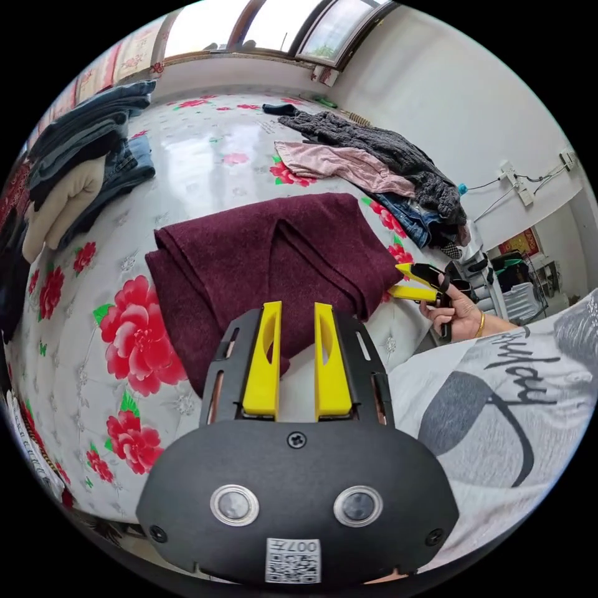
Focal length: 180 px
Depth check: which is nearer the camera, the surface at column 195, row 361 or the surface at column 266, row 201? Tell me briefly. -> The surface at column 195, row 361 is nearer the lens.
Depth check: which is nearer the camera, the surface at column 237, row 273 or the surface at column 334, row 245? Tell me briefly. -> The surface at column 237, row 273 is nearer the lens.
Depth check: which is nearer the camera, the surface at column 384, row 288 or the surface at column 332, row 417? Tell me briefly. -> The surface at column 332, row 417 is nearer the lens.
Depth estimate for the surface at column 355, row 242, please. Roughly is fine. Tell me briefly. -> Depth: 380 millimetres.
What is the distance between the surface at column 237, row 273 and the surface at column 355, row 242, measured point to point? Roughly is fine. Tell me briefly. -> I'd say 269 millimetres.
